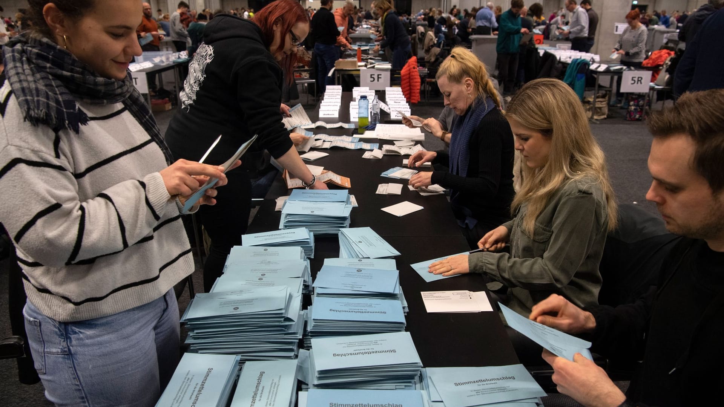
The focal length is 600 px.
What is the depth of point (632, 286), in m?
1.668
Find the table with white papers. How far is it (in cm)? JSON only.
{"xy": [413, 248], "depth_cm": 182.1}
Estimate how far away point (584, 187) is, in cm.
155.7
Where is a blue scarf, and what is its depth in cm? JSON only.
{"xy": [463, 150], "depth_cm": 229.0}
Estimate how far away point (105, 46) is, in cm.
112.2
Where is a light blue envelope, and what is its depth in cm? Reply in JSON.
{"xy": [547, 336], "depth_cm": 124.1}
